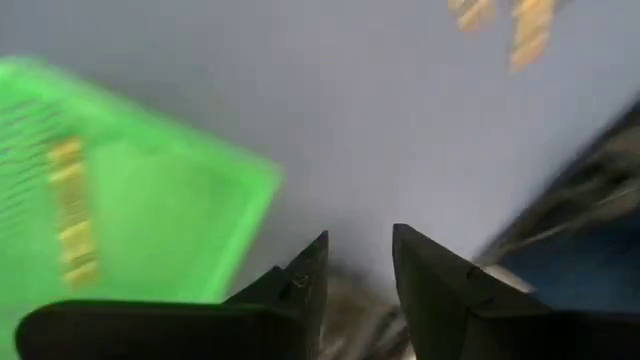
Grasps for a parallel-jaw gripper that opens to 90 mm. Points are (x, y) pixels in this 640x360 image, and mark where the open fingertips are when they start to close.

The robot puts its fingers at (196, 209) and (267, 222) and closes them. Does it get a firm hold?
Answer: Yes

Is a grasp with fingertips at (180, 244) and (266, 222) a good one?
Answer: Yes

